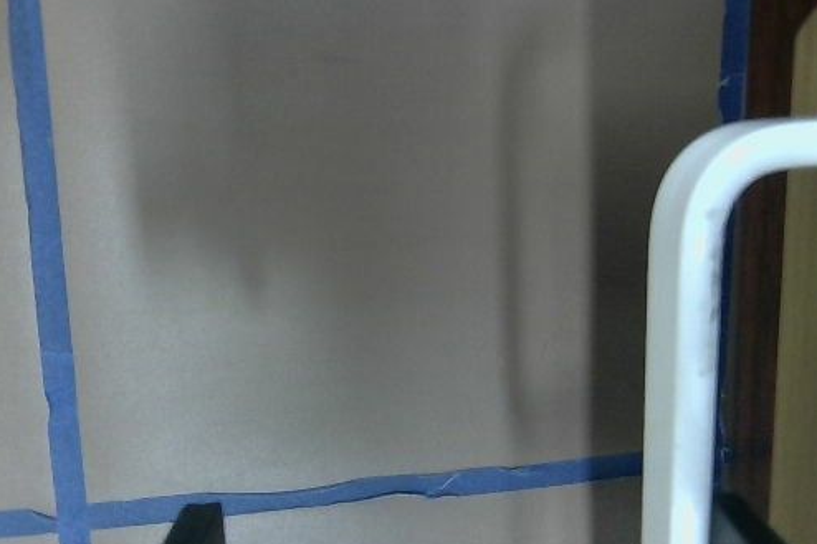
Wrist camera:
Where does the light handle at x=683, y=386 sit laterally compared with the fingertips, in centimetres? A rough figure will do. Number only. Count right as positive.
4
